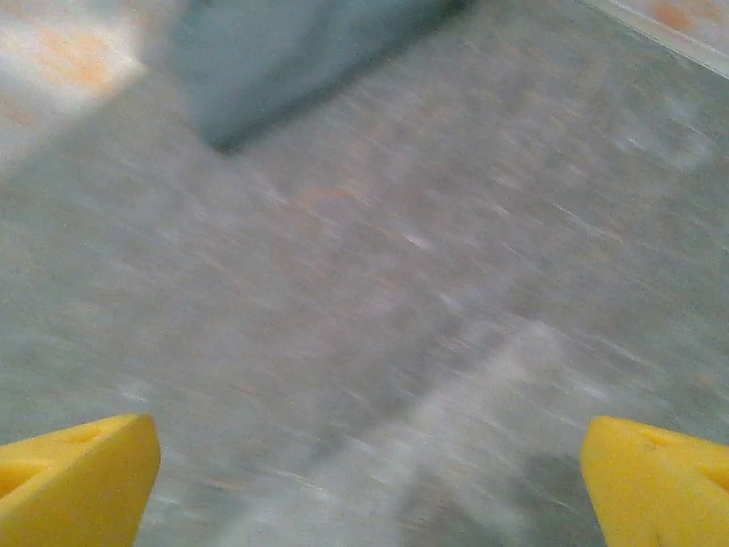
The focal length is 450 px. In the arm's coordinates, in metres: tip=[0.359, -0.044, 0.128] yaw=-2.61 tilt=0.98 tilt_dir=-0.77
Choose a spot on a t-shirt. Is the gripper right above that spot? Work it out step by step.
T-shirt: pixel (295, 46)
Going straight down, the gripper lands at: (469, 466)
Offset right in the image ≈ -0.084 m
Offset up in the image ≈ 0.263 m
Image right, in the arm's axes = (cos(yaw), sin(yaw)) = (cos(-2.61), sin(-2.61)) = (-0.862, -0.507)
Image up, in the arm's axes = (-sin(yaw), cos(yaw)) = (0.507, -0.862)
Move = offset right × image right + offset up × image up = -0.084 × (-0.862, -0.507) + 0.263 × (0.507, -0.862) = (0.206, -0.184) m
Target = tip + move = (0.359, -0.044) + (0.206, -0.184) = (0.565, -0.228) m
Distance to move = √(0.206² + (-0.184)²) = 0.276 m
Lined up (within 0.02 m)? 0.276 ≥ 0.02, so no
